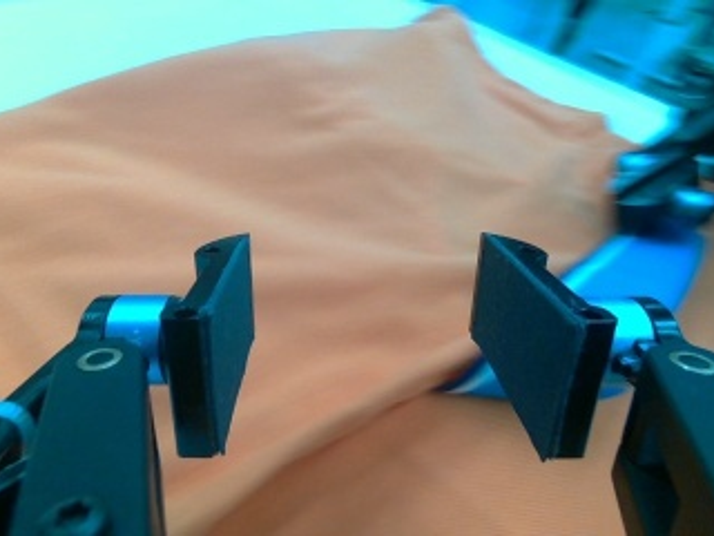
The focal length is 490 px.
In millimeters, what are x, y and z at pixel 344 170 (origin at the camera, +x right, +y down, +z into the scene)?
(-7, -51, 255)

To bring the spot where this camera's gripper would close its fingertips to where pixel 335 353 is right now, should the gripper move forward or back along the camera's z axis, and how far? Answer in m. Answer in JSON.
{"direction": "forward", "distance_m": 0.056}

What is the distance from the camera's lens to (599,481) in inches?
6.46

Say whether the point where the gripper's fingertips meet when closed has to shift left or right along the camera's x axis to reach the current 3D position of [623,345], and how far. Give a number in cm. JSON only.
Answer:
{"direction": "right", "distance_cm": 4.2}

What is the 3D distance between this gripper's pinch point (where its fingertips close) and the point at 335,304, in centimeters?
7.4

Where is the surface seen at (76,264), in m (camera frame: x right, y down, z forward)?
(-0.102, -0.001, 0.168)

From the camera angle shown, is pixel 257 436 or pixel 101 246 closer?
pixel 257 436

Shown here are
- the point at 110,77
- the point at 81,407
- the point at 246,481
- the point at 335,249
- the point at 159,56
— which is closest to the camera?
the point at 81,407

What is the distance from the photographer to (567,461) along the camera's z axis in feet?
0.55

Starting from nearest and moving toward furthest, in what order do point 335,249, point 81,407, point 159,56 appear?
1. point 81,407
2. point 335,249
3. point 159,56

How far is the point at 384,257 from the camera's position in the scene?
0.703 feet

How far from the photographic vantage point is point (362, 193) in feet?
0.80

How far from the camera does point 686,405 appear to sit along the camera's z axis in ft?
0.21

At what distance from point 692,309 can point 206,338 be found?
255 mm

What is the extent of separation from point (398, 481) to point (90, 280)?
123 millimetres

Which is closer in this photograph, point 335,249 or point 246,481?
point 246,481

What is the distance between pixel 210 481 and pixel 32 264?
0.10 metres

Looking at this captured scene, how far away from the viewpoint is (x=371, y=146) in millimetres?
278

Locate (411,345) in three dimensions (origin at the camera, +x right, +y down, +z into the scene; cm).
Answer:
(2.0, 2.8, 18.1)

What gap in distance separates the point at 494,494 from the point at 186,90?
25.6 centimetres

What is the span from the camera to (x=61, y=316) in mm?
152

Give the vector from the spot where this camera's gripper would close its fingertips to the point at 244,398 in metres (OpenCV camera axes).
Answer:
(-0.036, 0.033, 0.035)

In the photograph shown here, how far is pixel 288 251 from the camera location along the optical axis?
201mm

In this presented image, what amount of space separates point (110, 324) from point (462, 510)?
0.12 m

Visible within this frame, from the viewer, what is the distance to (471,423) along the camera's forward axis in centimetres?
16.6

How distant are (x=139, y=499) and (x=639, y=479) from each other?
70 millimetres

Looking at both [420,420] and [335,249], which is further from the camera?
[335,249]
